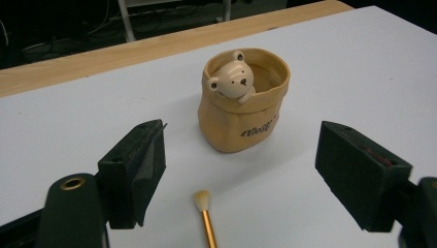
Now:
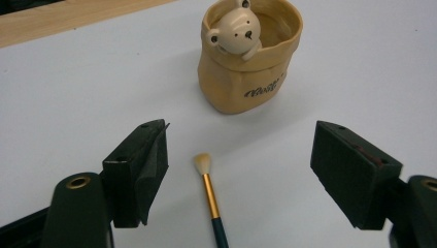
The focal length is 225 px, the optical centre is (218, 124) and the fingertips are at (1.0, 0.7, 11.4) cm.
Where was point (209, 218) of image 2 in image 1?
out of view
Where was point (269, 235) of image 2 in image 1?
out of view
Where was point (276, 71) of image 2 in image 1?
[269, 113]
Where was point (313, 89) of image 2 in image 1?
[305, 129]
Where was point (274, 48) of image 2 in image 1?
[266, 92]
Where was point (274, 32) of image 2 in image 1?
[266, 80]
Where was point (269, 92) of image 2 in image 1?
[264, 132]
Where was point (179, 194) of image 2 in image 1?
[178, 232]
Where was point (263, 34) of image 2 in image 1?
[256, 81]
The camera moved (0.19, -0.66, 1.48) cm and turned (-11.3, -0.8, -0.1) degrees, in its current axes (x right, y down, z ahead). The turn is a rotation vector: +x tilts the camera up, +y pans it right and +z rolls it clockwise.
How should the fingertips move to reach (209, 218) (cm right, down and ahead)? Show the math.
Match in image 1: out of view, so can't triangulate
Depth by eye ~ 17.4 cm
Right of the camera = (x - centre x) * depth / focal length = (209 - 218) * 17.4 / 225 = -0.7 cm
Down from the camera = (y - centre y) * depth / focal length = (218 - 124) * 17.4 / 225 = 7.3 cm
Offset = (right, down, depth) - fingertips = (-0.7, 7.3, 17.4) - (1.0, 0.7, 11.4) = (-1.7, 6.6, 6.0) cm
Between the fingers? no
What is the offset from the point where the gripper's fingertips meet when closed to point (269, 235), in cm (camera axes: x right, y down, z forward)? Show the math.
Match in image 1: out of view, so can't triangulate
Depth by eye ~ 17.0 cm
Right of the camera = (x - centre x) * depth / focal length = (269 - 218) * 17.0 / 225 = 3.9 cm
Down from the camera = (y - centre y) * depth / focal length = (235 - 124) * 17.0 / 225 = 8.4 cm
Offset = (right, down, depth) - fingertips = (3.9, 8.4, 17.0) - (1.0, 0.7, 11.4) = (2.9, 7.7, 5.6) cm
Between the fingers? no
